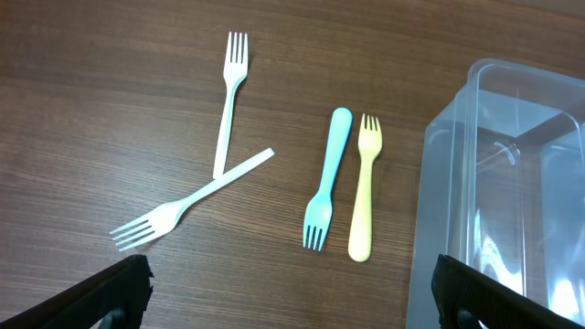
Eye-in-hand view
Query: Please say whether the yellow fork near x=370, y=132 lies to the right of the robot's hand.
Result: yes
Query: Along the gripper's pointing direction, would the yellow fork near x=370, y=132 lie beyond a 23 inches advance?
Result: no
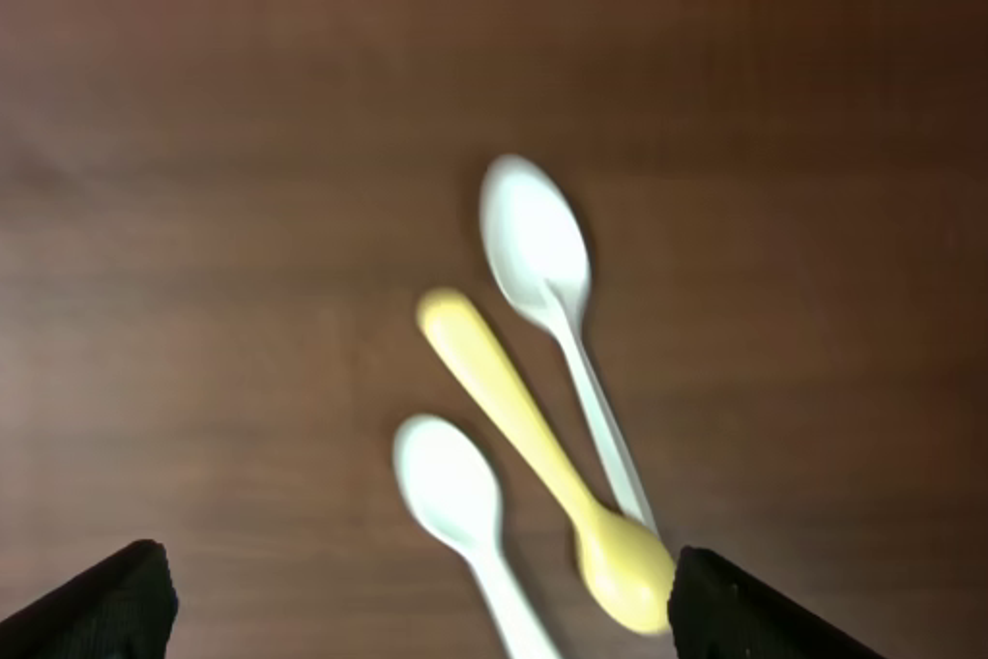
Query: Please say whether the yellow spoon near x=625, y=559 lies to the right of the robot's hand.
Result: yes
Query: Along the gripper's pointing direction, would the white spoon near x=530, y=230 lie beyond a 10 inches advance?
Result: no
